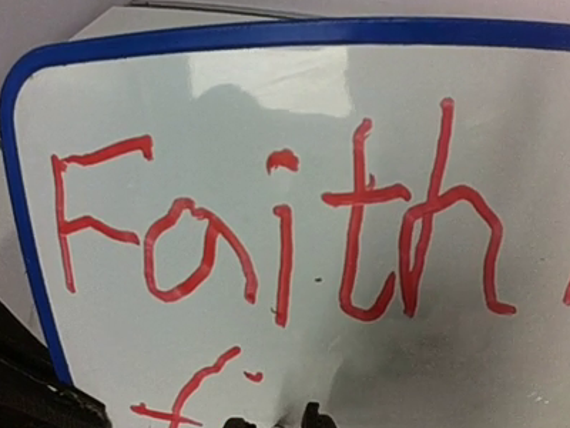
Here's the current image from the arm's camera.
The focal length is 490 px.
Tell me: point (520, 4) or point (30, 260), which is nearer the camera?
Point (30, 260)
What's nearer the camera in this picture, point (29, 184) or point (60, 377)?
Point (29, 184)
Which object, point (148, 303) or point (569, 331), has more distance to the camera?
Point (148, 303)
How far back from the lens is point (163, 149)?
11.3 cm
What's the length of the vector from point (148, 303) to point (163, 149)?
4.4 cm
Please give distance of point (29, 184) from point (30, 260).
2.5 cm
